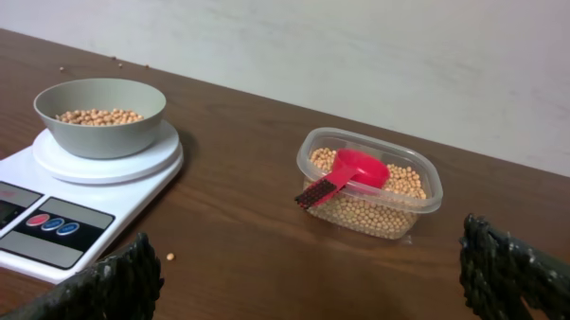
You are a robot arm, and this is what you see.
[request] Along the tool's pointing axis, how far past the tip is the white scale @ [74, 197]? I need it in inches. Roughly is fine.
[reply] Close to 7 in.
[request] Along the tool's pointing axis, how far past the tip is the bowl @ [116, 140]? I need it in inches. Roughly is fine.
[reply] Close to 8 in.
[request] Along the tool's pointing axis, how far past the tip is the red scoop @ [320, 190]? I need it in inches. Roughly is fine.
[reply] Close to 6 in.
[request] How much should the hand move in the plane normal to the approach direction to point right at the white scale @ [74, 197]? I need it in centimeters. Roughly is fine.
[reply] Move the gripper 21 cm to the left and 9 cm down.
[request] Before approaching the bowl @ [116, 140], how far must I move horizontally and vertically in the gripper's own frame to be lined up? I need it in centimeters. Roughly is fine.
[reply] The alignment correction needed for the bowl @ [116, 140] in the gripper's own frame is 18 cm to the left and 5 cm down.
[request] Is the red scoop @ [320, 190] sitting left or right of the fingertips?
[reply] Right for the red scoop @ [320, 190].
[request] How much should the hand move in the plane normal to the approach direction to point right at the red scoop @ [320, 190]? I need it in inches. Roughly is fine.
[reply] The sideways and vertical offset from the gripper's axis to the red scoop @ [320, 190] is 1 in to the right and 3 in down.
